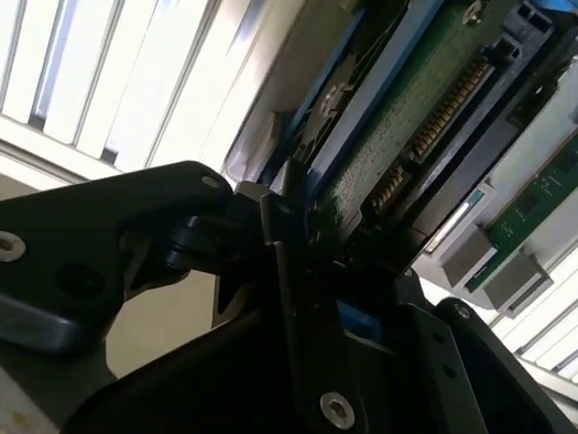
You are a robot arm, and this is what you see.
Length of the straight line joining point (437, 393) and point (378, 112)? Give it in millimetres. -> 77 millimeters
Length of the straight line joining point (451, 344) and point (118, 156)? Give it in millimetres. -> 222 millimeters
Length of the straight line joining point (146, 198) and point (570, 414)? Give it in millimetres. -> 414 millimeters
Give me the range from the camera to point (437, 393). Give it in millimetres. -> 77 millimeters
Let me know the depth of point (118, 156). Give it in millimetres. -> 258 millimeters
So how far away from us is point (378, 112) in this picture? Give it in millimetres. -> 124 millimeters
